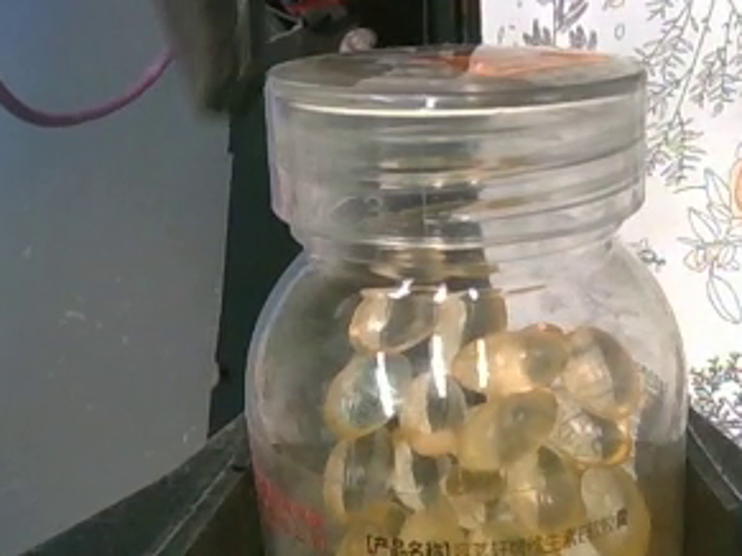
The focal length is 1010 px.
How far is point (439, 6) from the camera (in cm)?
46.4
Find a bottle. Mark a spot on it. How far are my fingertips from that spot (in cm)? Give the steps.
Where the fingertips would meet: pixel (481, 421), depth ≈ 14.9 cm
Bottle: pixel (470, 394), depth ≈ 9.6 cm
Forward = object depth - fingertip depth = 9.6 - 14.9 = -5.3 cm
Right of the fingertips ≈ -0.1 cm
Down from the fingertips ≈ -0.9 cm
Distance = √(forward² + right² + down²) = √((-5.3)² + (-0.1)² + (-0.9)²) = 5.4 cm
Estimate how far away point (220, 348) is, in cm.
43.4
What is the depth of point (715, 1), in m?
0.401
